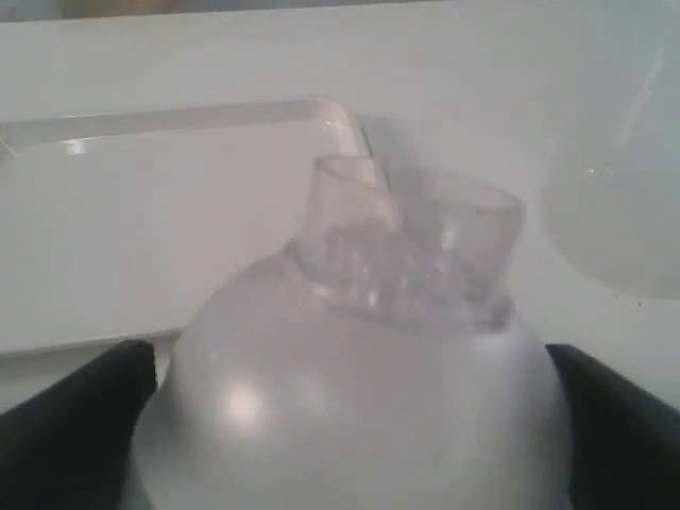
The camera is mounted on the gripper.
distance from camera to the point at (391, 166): 31.2 centimetres
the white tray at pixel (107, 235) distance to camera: 26.4 centimetres
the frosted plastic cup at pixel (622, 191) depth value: 28.8 centimetres
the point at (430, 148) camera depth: 32.6 centimetres
